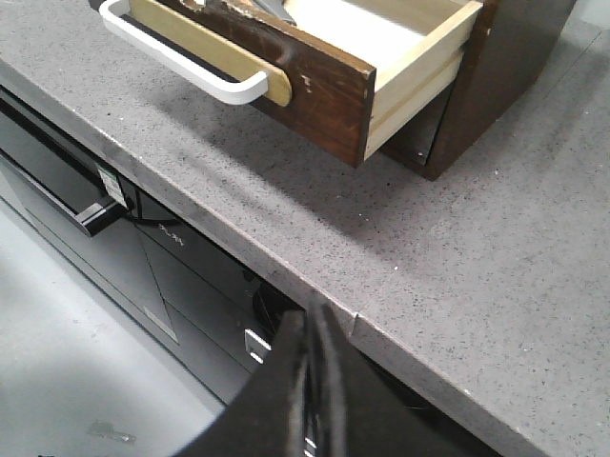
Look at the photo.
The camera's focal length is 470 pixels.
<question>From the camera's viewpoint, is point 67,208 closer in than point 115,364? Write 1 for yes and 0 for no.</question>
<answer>1</answer>
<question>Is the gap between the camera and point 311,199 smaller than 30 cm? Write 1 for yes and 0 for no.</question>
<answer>0</answer>
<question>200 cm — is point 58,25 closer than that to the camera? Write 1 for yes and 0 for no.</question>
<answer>1</answer>
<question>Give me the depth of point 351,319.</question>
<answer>38.1 cm.</answer>
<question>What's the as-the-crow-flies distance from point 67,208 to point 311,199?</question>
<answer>49.4 cm.</answer>
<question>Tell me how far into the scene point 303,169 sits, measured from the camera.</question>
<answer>47.6 cm.</answer>
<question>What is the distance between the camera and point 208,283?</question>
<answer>62.9 cm.</answer>
